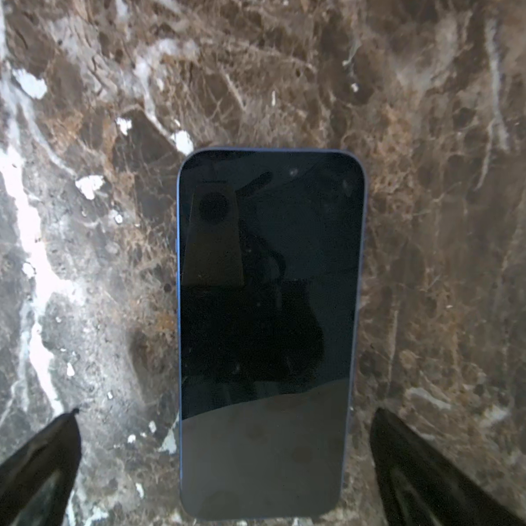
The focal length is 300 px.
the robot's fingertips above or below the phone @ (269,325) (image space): below
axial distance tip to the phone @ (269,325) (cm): 3.4
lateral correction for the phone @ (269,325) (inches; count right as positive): 0.8
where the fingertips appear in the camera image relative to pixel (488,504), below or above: above
